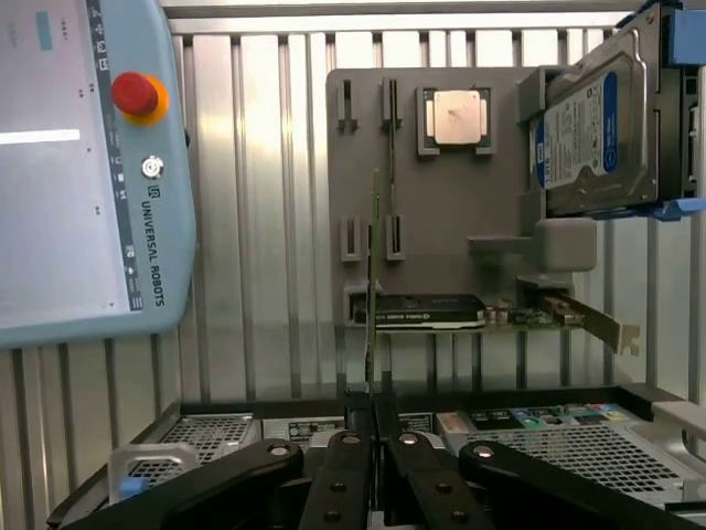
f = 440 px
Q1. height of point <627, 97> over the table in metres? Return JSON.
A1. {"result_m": 0.134}

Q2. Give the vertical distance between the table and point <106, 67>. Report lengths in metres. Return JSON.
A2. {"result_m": 0.039}

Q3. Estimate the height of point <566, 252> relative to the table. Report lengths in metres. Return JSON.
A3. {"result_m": 0.145}

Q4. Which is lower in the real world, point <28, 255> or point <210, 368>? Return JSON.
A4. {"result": "point <210, 368>"}

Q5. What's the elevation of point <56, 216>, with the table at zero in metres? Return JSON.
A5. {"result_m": 0.033}

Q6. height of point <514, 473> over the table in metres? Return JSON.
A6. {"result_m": 0.286}

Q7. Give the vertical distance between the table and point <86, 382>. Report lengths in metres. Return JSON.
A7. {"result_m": 0.000}

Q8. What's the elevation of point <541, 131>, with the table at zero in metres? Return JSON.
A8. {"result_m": 0.034}

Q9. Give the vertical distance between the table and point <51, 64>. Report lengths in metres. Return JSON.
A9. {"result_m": 0.035}

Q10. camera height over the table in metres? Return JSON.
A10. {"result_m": 0.374}

